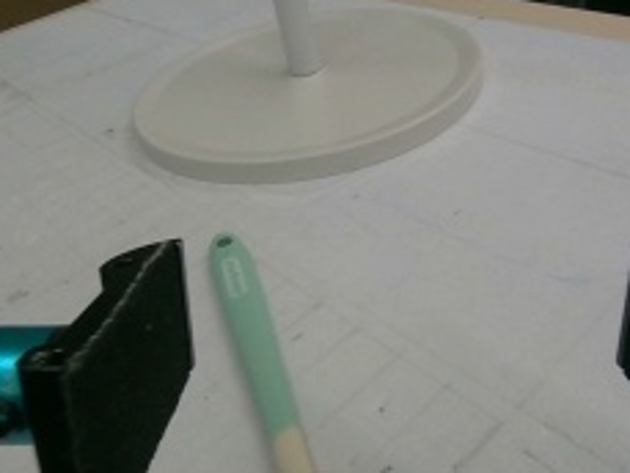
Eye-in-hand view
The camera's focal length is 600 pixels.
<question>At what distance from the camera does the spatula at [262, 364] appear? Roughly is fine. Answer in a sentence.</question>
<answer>The photo places the spatula at [262, 364] at a depth of 195mm.</answer>
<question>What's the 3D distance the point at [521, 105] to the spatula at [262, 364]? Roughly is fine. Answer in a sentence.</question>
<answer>The spatula at [262, 364] lies at a distance from the point at [521, 105] of about 201mm.</answer>
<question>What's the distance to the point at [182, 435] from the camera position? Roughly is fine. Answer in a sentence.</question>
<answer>The z-distance from the camera to the point at [182, 435] is 183mm.</answer>
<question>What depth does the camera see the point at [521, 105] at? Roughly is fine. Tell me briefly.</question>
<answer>The point at [521, 105] is at a depth of 308mm.</answer>
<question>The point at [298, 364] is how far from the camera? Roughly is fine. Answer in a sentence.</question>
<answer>In camera coordinates, the point at [298, 364] has a depth of 197mm.</answer>
